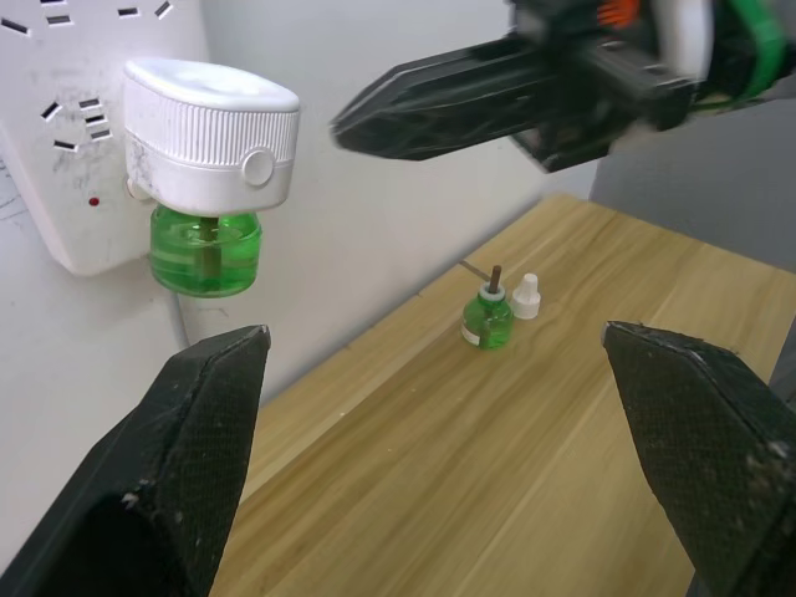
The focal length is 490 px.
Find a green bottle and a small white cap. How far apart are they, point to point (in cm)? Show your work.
Green bottle: pixel (205, 258), depth ≈ 17.0 cm
Small white cap: pixel (526, 299), depth ≈ 46.1 cm
Offset across the image ≈ 18.9 cm
Depth offset = 46.1 - 17.0 = 29.1 cm
Distance = √(offset across the image² + depth offset²) = √(18.9² + 29.1²) = 34.7 cm
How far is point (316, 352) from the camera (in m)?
0.444
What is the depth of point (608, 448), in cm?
36.8
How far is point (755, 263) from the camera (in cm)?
53.6
